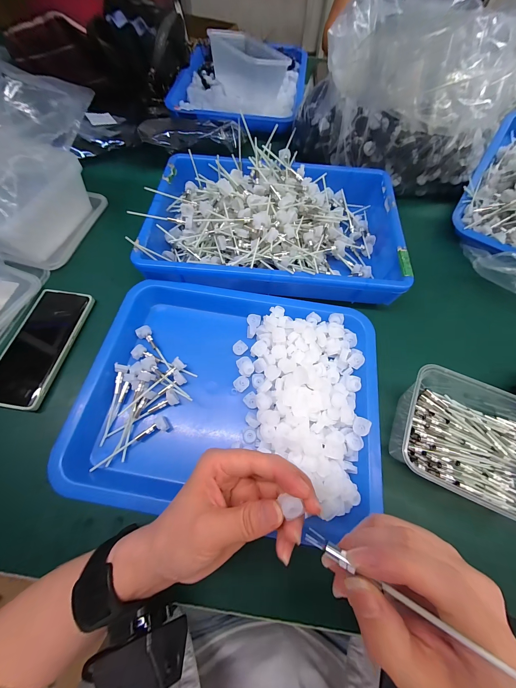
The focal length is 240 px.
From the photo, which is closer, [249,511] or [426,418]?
[249,511]

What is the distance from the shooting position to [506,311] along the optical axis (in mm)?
366

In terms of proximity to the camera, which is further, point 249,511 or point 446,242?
point 446,242

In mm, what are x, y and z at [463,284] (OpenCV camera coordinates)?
(331, -96, 389)

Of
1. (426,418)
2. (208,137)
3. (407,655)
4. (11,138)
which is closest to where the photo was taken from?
(407,655)

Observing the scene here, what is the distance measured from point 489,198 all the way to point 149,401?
0.61 m

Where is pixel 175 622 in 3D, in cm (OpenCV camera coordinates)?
(-6.1, 20.6, 17.8)

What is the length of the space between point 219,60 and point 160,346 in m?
0.65

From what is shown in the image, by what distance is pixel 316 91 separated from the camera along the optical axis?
0.45 m

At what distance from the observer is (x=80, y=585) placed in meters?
0.18

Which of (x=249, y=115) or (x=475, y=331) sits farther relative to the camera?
(x=249, y=115)

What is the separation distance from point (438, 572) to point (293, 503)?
0.252ft

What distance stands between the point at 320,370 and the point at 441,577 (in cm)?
19.8

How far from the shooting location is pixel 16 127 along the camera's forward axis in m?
0.30

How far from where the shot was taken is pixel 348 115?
1.251 ft

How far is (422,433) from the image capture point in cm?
26.6

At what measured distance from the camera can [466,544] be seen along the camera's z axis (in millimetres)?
253

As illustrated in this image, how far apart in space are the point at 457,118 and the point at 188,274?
18.48 inches

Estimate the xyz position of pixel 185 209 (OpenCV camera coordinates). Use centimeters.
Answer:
(-10.6, -19.8, 35.6)

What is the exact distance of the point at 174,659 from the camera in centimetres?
16.5

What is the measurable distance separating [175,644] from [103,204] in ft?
1.85

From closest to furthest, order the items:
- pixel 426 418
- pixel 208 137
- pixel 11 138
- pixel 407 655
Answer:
1. pixel 407 655
2. pixel 426 418
3. pixel 11 138
4. pixel 208 137

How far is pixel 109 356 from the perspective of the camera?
28.7 cm
